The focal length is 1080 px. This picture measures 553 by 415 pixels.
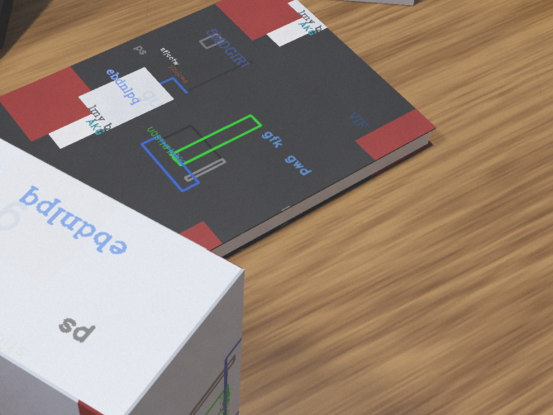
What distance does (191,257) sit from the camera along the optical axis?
339 millimetres

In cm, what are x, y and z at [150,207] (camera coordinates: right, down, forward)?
(-6.2, 0.0, 52.9)

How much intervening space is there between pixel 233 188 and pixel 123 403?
0.243 m

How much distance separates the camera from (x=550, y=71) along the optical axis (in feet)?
2.051

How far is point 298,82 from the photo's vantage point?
0.590m

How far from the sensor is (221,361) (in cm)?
36.1

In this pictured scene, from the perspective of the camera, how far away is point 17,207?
349mm

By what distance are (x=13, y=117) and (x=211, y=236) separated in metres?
0.129

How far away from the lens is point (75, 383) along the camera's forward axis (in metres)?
0.309

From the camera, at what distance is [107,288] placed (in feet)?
1.084

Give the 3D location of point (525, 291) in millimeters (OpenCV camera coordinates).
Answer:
(122, 41, 525)

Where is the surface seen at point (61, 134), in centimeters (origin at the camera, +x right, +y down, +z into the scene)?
(-11.1, -3.8, 55.7)

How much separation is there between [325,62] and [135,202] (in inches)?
5.63

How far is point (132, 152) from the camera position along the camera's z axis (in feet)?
1.809

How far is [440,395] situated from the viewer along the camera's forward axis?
48.6cm

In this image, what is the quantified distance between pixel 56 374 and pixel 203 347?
0.049 meters
